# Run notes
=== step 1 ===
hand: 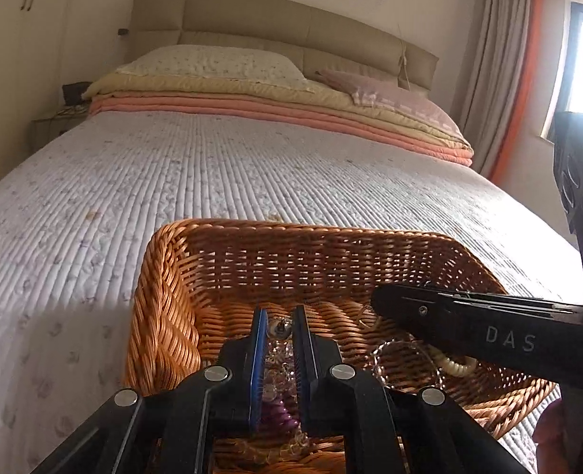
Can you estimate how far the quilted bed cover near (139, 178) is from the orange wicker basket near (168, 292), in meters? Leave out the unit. 0.304
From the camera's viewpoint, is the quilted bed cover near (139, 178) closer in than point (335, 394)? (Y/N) N
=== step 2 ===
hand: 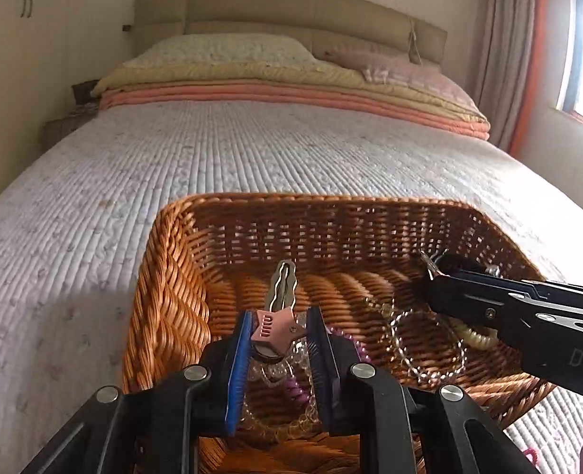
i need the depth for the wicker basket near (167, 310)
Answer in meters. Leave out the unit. 0.125
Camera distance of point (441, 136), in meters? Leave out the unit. 0.954
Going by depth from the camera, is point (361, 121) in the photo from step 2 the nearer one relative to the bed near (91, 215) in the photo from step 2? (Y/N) N
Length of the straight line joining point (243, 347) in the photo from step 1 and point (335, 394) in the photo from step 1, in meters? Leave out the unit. 0.035
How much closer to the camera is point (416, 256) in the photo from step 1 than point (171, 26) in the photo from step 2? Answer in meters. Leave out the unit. 0.841
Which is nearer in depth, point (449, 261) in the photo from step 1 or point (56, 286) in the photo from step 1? point (56, 286) in the photo from step 1
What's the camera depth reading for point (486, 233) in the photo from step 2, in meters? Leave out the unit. 0.232
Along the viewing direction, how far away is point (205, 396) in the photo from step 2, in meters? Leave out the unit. 0.069
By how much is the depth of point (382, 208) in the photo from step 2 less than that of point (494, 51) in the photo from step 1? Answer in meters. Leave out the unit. 1.202
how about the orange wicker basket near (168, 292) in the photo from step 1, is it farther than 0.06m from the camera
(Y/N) Y
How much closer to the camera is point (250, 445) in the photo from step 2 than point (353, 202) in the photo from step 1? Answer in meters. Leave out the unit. 0.349
